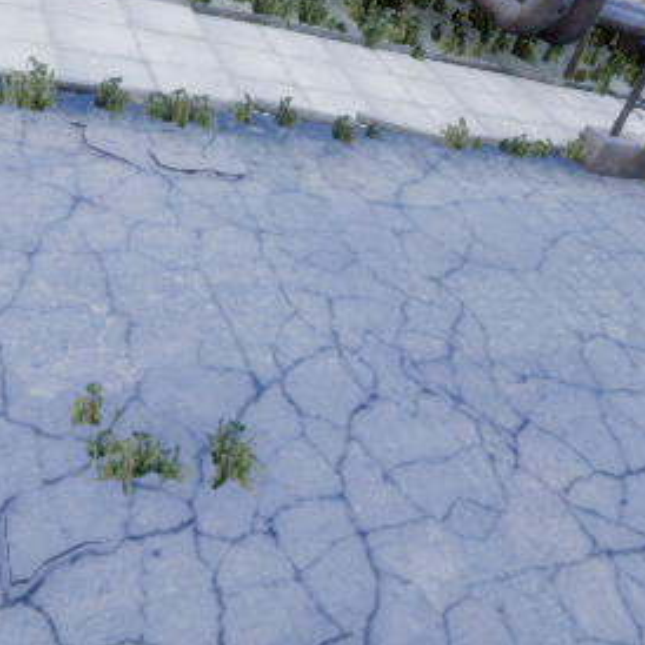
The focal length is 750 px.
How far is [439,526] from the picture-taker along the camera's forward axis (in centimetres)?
551

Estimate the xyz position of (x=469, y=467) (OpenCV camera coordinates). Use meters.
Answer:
(1.21, 1.15, 6.02)

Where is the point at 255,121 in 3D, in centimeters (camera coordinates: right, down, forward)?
(-75, -250, 949)

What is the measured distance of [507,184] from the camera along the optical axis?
10.3 meters

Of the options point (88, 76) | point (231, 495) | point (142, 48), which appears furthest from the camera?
point (142, 48)

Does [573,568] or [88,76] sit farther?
[88,76]

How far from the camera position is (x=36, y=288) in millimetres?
6347

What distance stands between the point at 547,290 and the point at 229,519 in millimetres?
4777

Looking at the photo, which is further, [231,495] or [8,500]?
[231,495]

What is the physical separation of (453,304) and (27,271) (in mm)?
3778

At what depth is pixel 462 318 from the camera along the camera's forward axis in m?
7.52

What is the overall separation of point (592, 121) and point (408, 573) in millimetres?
11094

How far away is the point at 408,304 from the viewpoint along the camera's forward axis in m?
7.46

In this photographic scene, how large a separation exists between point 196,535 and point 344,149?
5863 mm

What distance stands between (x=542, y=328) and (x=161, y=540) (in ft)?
14.7

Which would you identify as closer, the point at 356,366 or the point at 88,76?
the point at 356,366

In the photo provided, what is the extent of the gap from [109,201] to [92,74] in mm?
2563

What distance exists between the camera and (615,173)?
1165cm

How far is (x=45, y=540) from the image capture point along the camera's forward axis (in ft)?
15.6

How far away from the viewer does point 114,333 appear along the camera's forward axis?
619 cm

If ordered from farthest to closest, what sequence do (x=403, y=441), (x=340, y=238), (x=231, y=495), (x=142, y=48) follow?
(x=142, y=48) → (x=340, y=238) → (x=403, y=441) → (x=231, y=495)

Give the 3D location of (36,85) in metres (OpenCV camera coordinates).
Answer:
(-2.75, -2.40, 8.16)

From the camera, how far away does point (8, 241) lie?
21.9 ft
